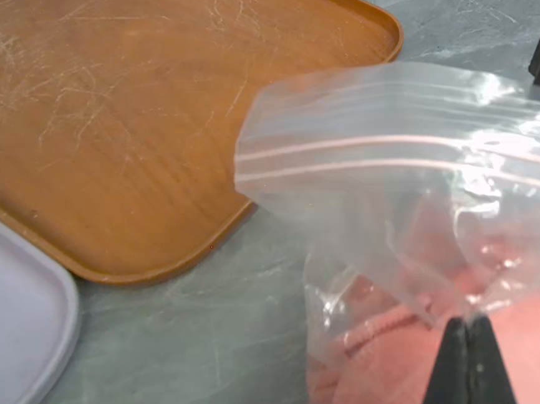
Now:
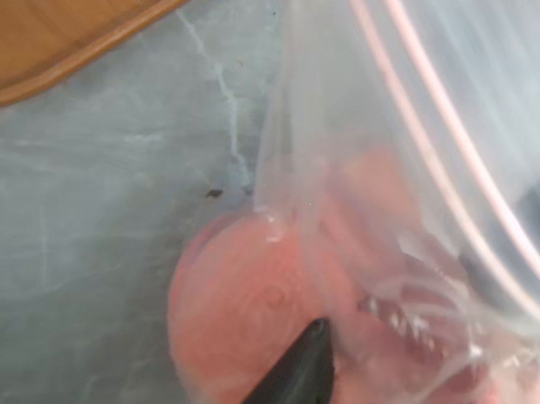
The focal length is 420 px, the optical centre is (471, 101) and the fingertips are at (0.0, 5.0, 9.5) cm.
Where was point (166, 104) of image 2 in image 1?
[281, 246]
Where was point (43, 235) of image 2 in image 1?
[216, 351]
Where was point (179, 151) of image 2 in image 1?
[292, 275]
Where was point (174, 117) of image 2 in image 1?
[286, 254]
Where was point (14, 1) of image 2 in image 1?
[191, 209]
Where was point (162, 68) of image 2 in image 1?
[275, 224]
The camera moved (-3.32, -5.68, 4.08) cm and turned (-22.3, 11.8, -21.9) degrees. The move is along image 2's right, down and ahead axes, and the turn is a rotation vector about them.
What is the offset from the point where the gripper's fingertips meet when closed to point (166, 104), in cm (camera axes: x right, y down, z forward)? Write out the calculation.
Same point in image 1: (281, 246)
Lens distortion: small, but non-square pixels can throw off triangulation
Estimated depth ≈ 14.1 cm
Right of the camera = (x − centre x) × depth / focal length = (166 − 471) × 14.1 / 420 = -10.2 cm
Down from the camera = (y − centre y) × depth / focal length = (104 − 101) × 14.1 / 420 = 0.1 cm
Offset = (right, down, depth) − fingertips = (-10.2, 0.1, 14.1) − (0.0, 5.0, 9.5) = (-10.2, -4.9, 4.6) cm
Would closing now pinch that exact spot? no
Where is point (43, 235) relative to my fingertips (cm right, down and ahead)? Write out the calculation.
Same point in image 1: (216, 351)
Lens distortion: small
Without the rotation = (216, 351) rotated by (22.3, -11.8, 21.9) degrees = (64, 60)
Parallax in y = 60 − 235 = -175 px
Pixels from centre = 60 − 101 = -41 px
Depth = (focal length × move down − pixels from centre × move ahead) / parallax = (420 × (-5.68) − (-41) × 4.08) / (-175) = (-2385.6 − (-167.28)) / (-175) = -2218.32 / (-175) = 12.7 cm
Right of the camera ≈ -13.0 cm
Down from the camera ≈ 3.8 cm
Offset = (right, down, depth) − fingertips = (-13.0, 3.8, 12.7) − (0.0, 5.0, 9.5) = (-13.0, -1.2, 3.2) cm
Would closing now pinch that exact spot? no
